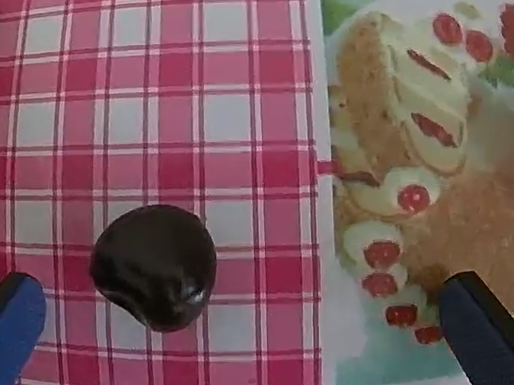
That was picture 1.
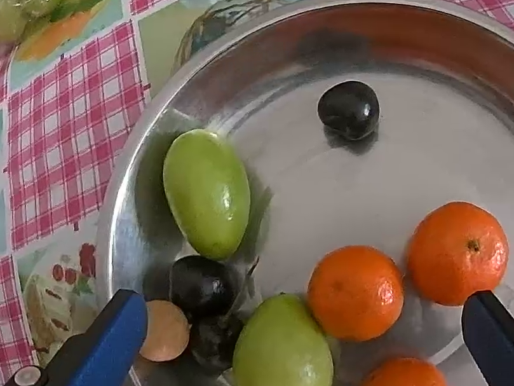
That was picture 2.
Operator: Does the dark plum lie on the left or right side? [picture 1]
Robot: left
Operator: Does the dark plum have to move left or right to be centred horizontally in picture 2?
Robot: left
